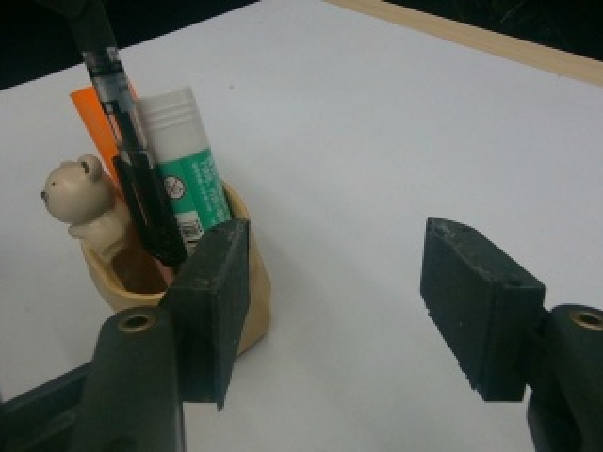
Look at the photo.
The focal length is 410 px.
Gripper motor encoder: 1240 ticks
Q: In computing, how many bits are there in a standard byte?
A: Eight bits
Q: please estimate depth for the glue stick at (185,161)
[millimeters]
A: approx. 163 mm
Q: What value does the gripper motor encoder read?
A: 1240 ticks
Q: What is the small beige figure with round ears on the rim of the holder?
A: It is a little bear figurine.
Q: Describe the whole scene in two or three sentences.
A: A dark two-fingered gripper is open above a white tabletop. On the left, a tan holder decorated with an animal figure contains a few stationery items. The rest of the table in view is mostly bare.
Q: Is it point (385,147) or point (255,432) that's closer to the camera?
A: point (255,432)
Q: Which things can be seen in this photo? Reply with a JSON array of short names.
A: ["pen holder", "bear figurine", "pen", "glue stick", "orange item", "gripper fingers", "white table"]
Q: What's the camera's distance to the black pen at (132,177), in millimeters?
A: approx. 155 mm
